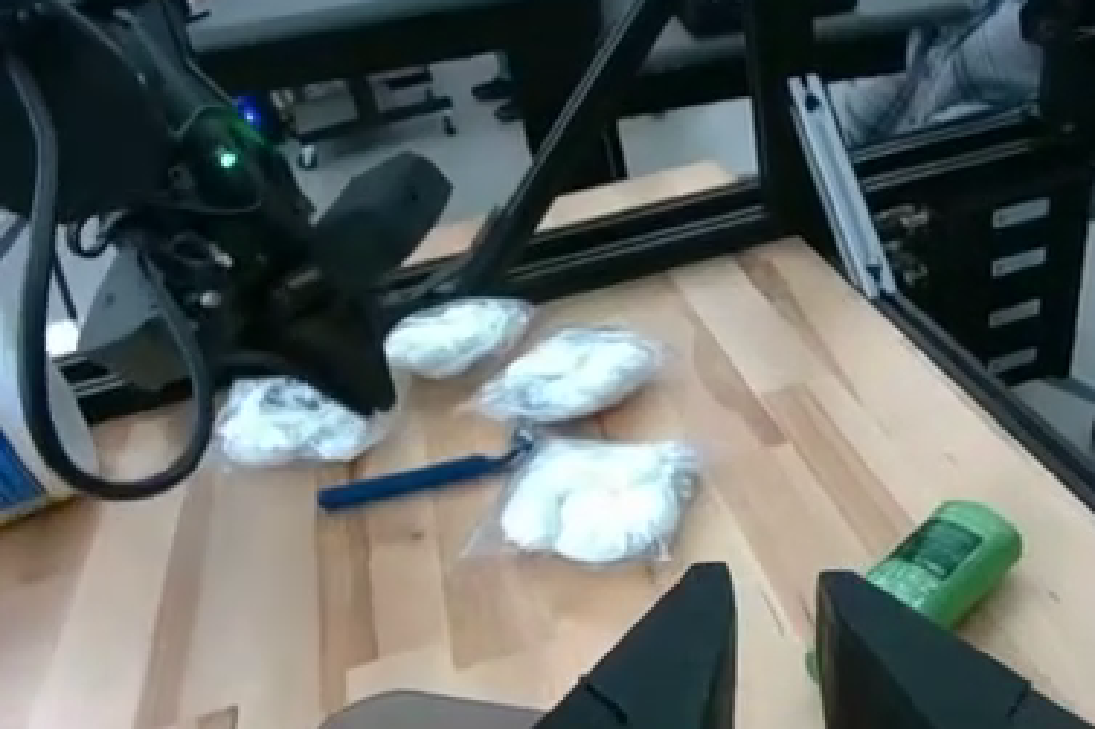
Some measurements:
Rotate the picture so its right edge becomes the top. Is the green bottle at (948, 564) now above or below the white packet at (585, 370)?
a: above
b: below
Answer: a
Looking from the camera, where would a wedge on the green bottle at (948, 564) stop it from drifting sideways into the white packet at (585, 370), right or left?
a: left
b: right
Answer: a
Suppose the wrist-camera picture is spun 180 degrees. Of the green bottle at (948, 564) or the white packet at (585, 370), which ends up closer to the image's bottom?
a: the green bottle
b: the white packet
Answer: b
